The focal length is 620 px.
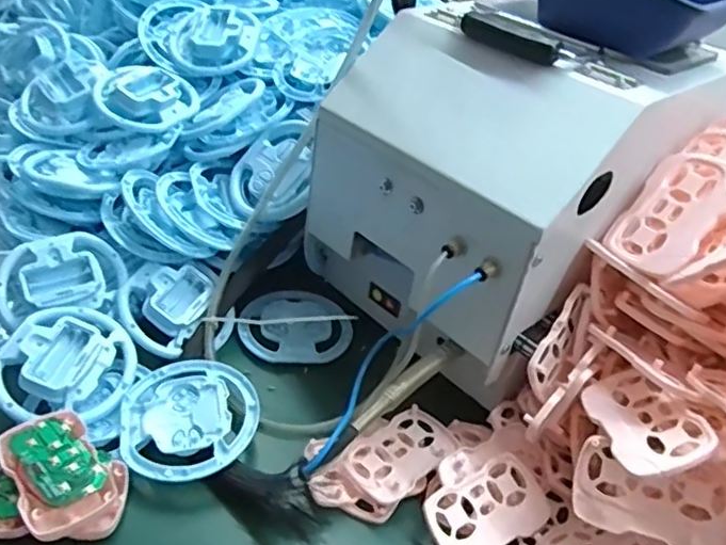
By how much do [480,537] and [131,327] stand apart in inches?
12.56

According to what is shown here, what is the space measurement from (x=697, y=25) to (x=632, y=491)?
11.85 inches

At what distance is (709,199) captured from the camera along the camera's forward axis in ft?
1.348

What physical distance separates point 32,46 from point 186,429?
52.0 centimetres

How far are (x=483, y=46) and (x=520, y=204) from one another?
0.137 meters

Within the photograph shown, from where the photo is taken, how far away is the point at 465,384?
19.75 inches

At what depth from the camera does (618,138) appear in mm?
391

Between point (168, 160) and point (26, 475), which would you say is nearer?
point (26, 475)

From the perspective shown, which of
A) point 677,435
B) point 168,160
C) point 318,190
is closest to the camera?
point 677,435

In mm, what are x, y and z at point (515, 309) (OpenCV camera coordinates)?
(103, 25, 427)

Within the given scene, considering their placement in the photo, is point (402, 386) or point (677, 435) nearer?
point (677, 435)

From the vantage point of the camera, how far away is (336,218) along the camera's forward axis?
0.530 m

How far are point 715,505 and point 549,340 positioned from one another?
13.6 cm

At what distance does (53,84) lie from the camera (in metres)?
0.648

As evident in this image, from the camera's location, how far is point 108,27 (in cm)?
81.7

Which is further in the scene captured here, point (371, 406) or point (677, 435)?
point (371, 406)

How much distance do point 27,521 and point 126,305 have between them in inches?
7.89

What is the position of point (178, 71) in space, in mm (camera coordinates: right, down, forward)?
(-207, -225, 689)

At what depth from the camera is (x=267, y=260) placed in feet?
1.877

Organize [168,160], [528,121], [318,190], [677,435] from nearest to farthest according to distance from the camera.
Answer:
[677,435], [528,121], [318,190], [168,160]

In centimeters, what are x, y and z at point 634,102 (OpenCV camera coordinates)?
(17.0, -10.6, 39.5)

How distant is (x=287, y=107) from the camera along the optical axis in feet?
2.053

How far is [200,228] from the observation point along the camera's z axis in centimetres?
56.2
